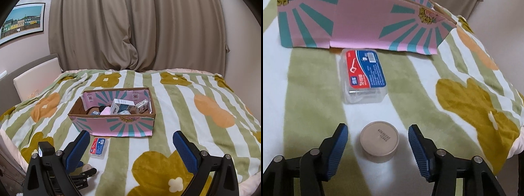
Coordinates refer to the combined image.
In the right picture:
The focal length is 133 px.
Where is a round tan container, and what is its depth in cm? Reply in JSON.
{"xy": [379, 141], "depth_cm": 10.7}
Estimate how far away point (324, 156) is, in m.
0.070
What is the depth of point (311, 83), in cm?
15.3
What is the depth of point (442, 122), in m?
0.162
